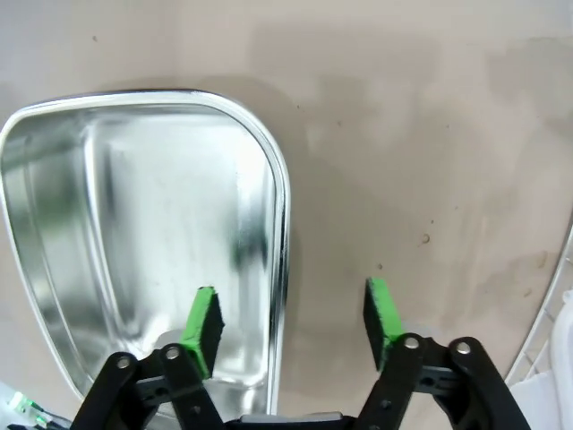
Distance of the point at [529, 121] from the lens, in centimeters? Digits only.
12
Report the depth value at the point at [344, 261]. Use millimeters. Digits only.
157
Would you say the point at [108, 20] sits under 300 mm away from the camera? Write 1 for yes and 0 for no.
1
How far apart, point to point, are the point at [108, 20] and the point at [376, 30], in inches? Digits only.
5
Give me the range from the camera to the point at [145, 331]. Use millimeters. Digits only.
188
